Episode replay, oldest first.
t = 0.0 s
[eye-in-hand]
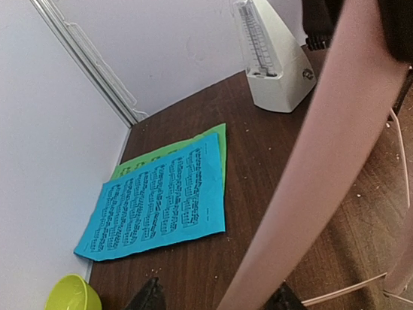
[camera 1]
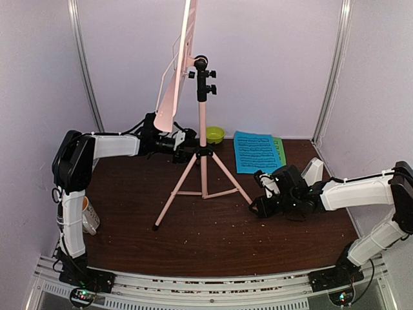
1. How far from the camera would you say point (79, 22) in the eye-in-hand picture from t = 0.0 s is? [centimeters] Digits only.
57.5
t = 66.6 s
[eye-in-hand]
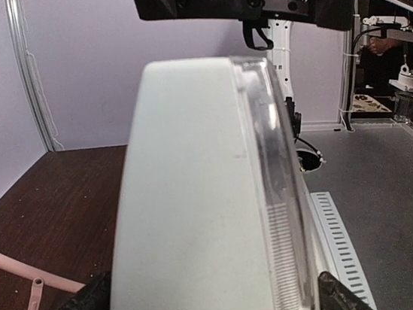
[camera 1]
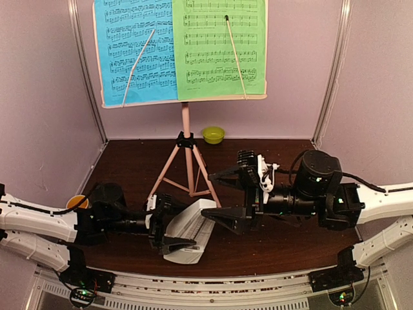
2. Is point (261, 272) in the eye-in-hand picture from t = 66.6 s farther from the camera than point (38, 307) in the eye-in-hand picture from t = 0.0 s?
No
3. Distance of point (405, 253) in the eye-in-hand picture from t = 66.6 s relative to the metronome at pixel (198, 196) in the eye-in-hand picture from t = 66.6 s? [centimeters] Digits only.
40.2
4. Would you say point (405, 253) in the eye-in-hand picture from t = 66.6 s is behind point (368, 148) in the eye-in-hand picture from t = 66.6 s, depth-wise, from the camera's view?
No
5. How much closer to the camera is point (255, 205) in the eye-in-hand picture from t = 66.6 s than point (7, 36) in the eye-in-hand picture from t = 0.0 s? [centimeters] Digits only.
33.0
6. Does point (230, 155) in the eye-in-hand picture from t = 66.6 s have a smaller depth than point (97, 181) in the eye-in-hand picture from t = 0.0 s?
Yes
